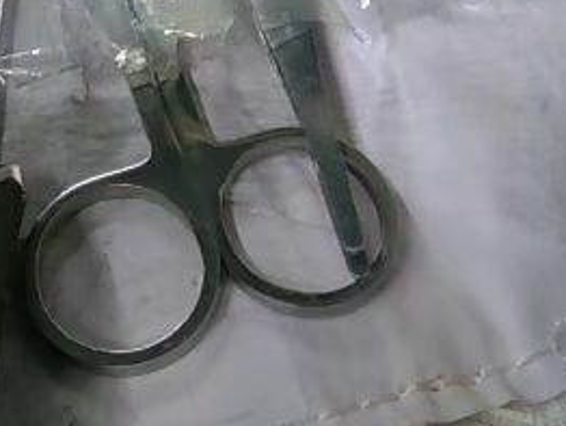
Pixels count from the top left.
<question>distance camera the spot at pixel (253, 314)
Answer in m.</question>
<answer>0.093 m.</answer>
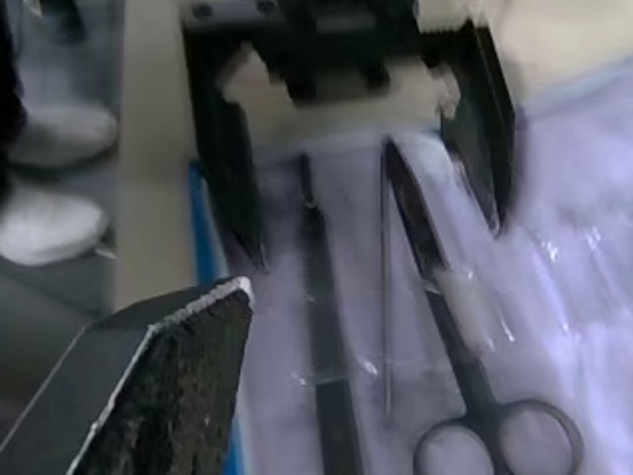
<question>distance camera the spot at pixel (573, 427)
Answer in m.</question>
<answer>0.204 m.</answer>
